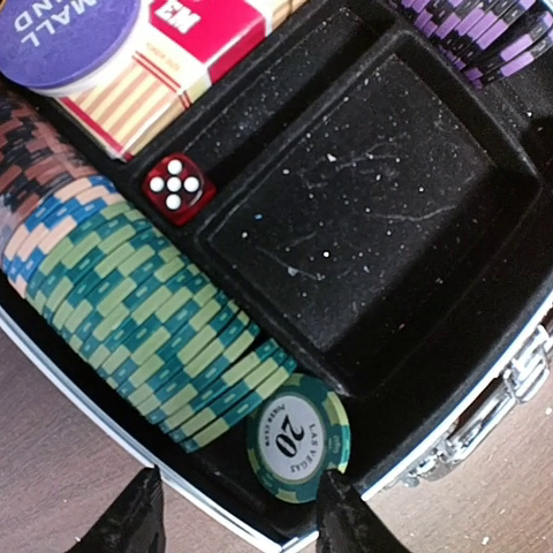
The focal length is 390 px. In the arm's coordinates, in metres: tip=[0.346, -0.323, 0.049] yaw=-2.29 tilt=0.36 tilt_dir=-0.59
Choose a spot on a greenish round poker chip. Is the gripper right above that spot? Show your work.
Greenish round poker chip: pixel (298, 432)
Where the gripper would land: (242, 457)
Error right in the picture ≈ 0.016 m
Error up in the picture ≈ 0.011 m
Picture right, in the arm's axes = (cos(yaw), sin(yaw)) = (cos(-2.29), sin(-2.29)) = (-0.659, -0.752)
Picture up, in the arm's axes = (-sin(yaw), cos(yaw)) = (0.752, -0.659)
Move = error right · picture right + error up · picture up = 0.016 · (-0.659, -0.752) + 0.011 · (0.752, -0.659) = (-0.002, -0.019) m
New position = tip + move = (0.346, -0.323) + (-0.002, -0.019) = (0.344, -0.342) m
Distance to move = √((-0.002)² + (-0.019)²) = 0.019 m
Lined up (within 0.02 m)? 0.019 < 0.02, so yes
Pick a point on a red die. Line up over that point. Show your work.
Red die: pixel (175, 184)
Where the gripper would land: (242, 457)
Error right in the picture ≈ -0.019 m
Error up in the picture ≈ 0.081 m
Picture right, in the arm's axes = (cos(yaw), sin(yaw)) = (cos(-2.29), sin(-2.29)) = (-0.659, -0.752)
Picture up, in the arm's axes = (-sin(yaw), cos(yaw)) = (0.752, -0.659)
Move = error right · picture right + error up · picture up = -0.019 · (-0.659, -0.752) + 0.081 · (0.752, -0.659) = (0.073, -0.039) m
New position = tip + move = (0.346, -0.323) + (0.073, -0.039) = (0.419, -0.362) m
Distance to move = √(0.073² + (-0.039)²) = 0.083 m
Lined up before the move (within 0.02 m)? 0.083 ≥ 0.02, so no
